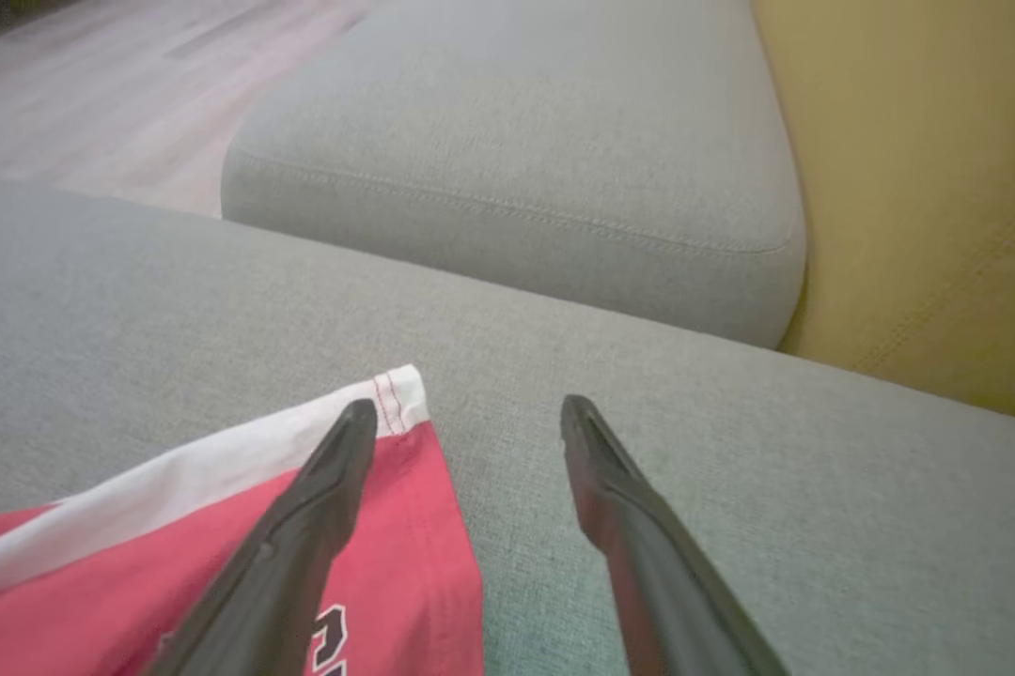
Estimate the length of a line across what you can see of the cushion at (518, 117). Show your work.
Real size ≈ 49.6 cm
Edges: (303, 67), (795, 183)
Size in pixels = √((795 − 303)² + (183 − 67)²) = 505 px
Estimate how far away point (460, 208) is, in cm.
38.8
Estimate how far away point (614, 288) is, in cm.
38.0
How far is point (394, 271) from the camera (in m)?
0.272
